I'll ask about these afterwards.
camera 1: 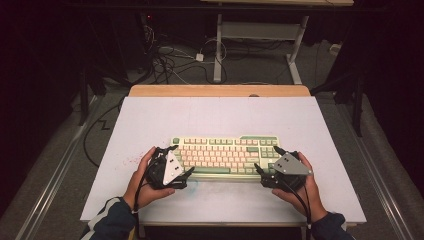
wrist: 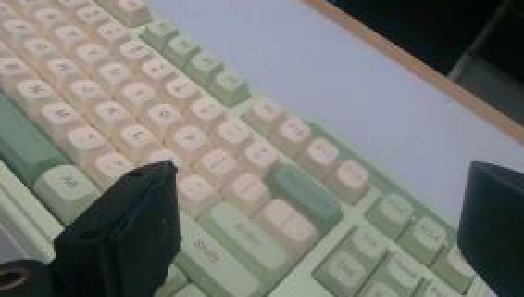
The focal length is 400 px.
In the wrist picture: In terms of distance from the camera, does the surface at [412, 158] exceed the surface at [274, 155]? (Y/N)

Y

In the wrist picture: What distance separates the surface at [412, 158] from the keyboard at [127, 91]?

20.4 cm

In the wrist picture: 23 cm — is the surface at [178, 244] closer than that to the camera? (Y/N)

Y

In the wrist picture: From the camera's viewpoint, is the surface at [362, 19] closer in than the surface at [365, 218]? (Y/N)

N

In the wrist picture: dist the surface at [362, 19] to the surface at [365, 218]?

168.9 cm

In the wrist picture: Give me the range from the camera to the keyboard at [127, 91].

20.4 cm

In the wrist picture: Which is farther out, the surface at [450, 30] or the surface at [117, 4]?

the surface at [450, 30]

